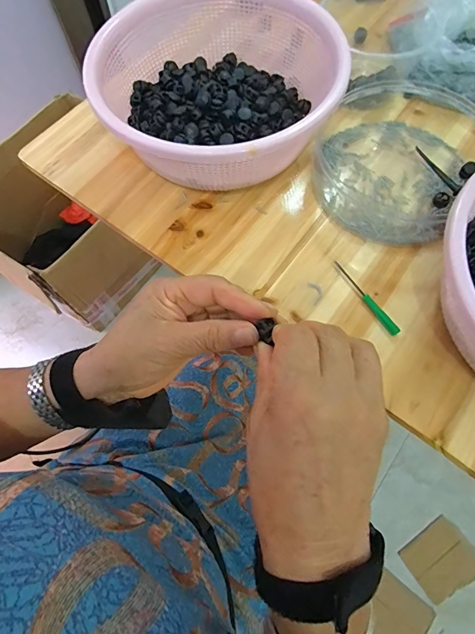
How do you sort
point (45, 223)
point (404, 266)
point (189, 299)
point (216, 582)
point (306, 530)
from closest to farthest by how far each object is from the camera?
point (306, 530) → point (189, 299) → point (216, 582) → point (404, 266) → point (45, 223)

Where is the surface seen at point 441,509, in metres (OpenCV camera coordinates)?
(0.564, 0.532, 1.026)

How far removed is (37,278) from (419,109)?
0.824 metres

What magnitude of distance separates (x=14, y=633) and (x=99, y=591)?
0.051 meters

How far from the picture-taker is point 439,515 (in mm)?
1024

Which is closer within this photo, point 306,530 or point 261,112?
point 306,530

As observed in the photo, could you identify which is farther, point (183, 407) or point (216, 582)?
point (183, 407)

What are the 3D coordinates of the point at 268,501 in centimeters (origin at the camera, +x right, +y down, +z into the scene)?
(1.5, 8.7, 17.6)

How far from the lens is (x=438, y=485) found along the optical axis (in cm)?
103.7

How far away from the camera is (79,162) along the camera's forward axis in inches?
19.07

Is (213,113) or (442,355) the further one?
(213,113)

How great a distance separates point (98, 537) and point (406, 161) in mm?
503

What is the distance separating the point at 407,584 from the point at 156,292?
1.113 m

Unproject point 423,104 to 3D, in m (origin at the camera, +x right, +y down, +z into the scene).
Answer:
(0.255, -0.290, 0.507)

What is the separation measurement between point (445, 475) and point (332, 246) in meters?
0.940

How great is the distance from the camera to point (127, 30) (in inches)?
17.28

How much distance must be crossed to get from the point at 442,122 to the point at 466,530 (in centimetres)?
105.1

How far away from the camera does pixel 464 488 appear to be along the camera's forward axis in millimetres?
1038

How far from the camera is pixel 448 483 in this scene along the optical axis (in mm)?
1038

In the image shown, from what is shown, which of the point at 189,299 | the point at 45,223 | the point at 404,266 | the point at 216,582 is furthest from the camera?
the point at 45,223

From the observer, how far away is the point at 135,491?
369mm

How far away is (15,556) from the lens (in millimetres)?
193

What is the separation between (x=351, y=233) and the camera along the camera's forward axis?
0.429 meters
